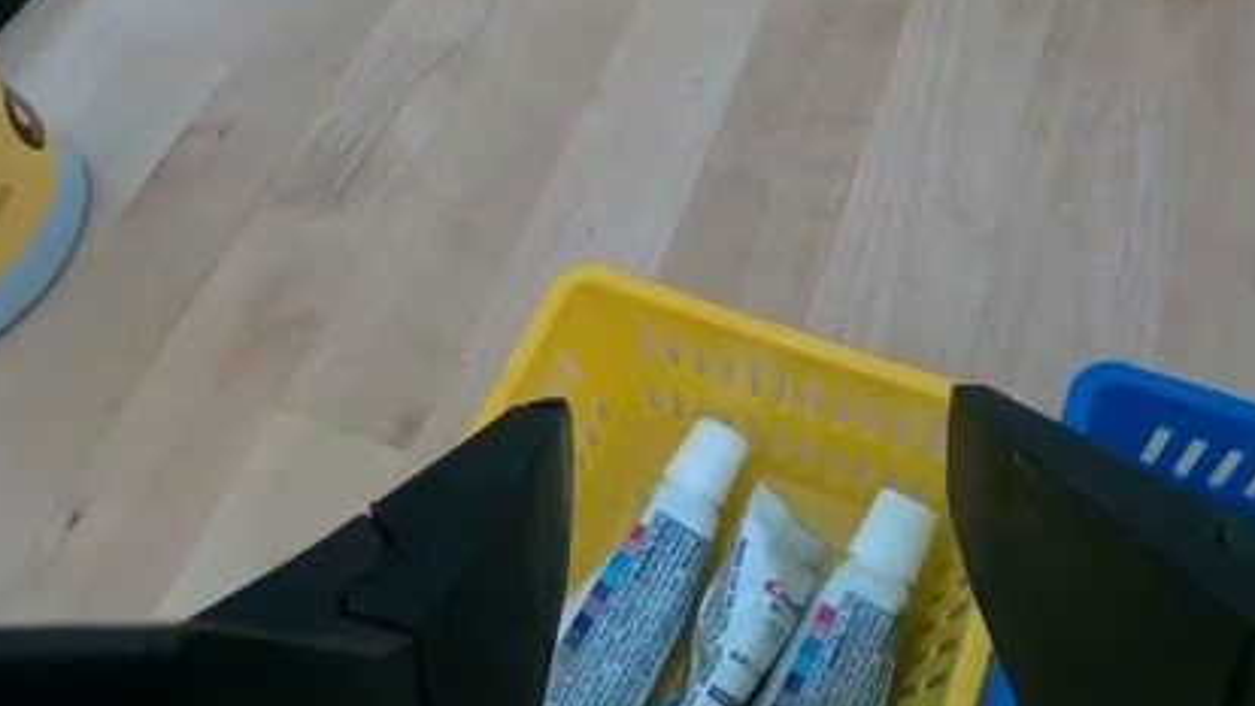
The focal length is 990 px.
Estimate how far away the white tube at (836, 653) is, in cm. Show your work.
Physical size ≈ 2.2 cm
Endpoints: (797, 631), (889, 684)
Size in the image = sqrt((889 - 797)^2 + (684 - 631)^2) = 106 px
Depth = focal length * physical size / size in the image = 990 * 2.2 / 106 = 20.5 cm
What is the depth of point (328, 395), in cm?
29.0
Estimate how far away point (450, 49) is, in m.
0.361
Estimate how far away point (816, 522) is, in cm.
24.7
